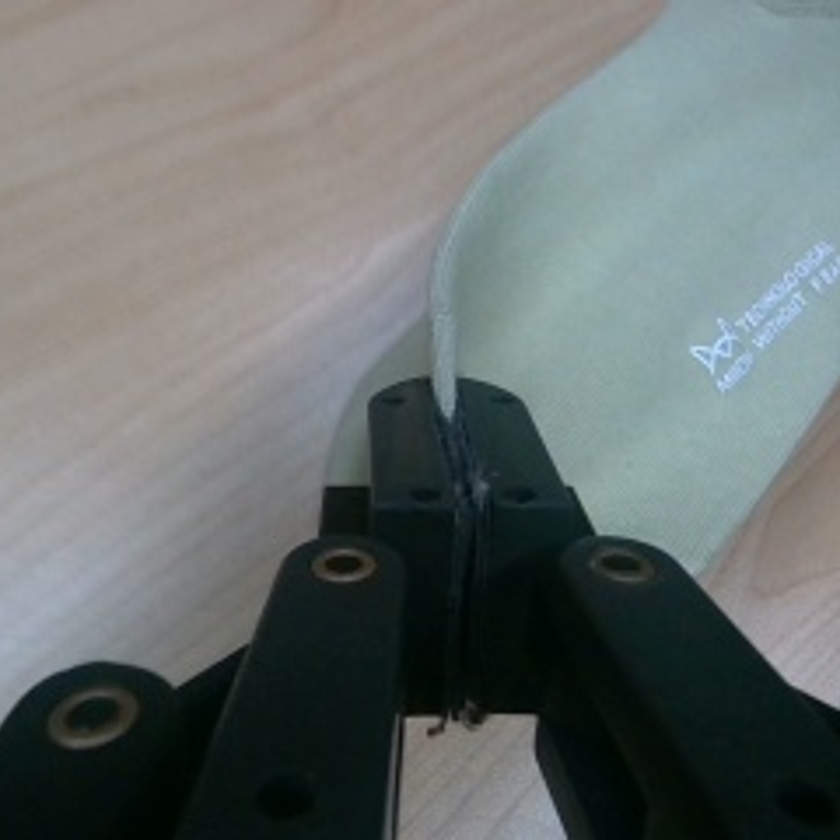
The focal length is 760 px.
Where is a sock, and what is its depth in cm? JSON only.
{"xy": [694, 222], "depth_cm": 13.1}
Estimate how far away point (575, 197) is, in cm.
12.7
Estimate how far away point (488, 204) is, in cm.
12.1
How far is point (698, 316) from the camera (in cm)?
12.0
